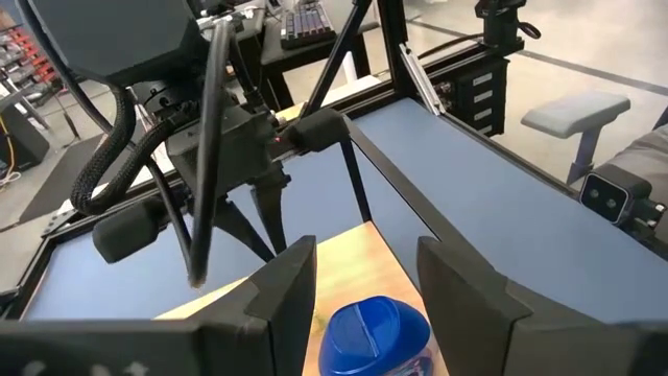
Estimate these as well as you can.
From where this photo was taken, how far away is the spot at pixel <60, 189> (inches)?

107.0 inches.

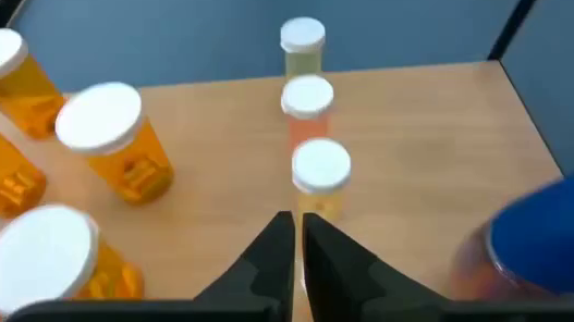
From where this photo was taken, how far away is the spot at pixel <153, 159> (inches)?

8.1 inches.

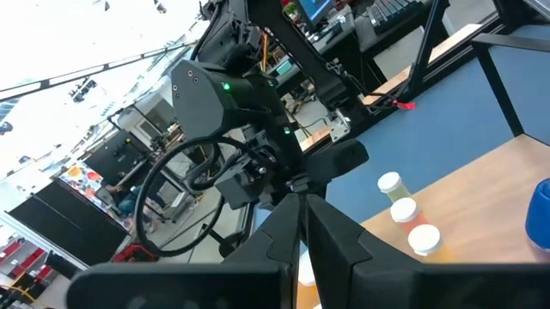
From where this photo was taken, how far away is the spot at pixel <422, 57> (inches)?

23.3 inches.

